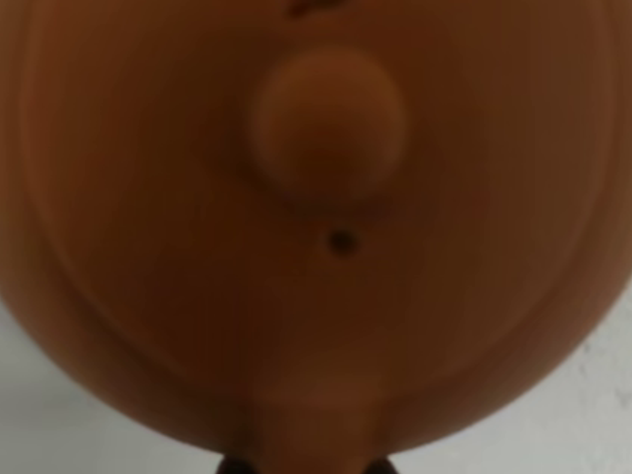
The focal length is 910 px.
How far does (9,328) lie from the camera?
0.514ft

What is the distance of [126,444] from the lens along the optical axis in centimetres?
16.3

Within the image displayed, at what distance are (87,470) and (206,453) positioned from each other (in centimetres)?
2.2

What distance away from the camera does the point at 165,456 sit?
16.3 centimetres

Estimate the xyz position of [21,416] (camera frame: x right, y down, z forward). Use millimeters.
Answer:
(-53, 32, 161)

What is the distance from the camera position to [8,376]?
0.522 feet

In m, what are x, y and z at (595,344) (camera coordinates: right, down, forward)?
(0.048, 0.019, 0.160)

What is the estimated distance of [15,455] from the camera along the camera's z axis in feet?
0.532

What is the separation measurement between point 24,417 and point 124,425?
0.018 metres

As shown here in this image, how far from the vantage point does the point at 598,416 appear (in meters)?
0.165

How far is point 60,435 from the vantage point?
0.162m

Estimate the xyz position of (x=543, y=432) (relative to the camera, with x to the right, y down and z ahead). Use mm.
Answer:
(41, 35, 165)

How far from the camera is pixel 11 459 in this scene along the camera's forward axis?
0.162 m

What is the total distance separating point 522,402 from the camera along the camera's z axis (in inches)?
6.41
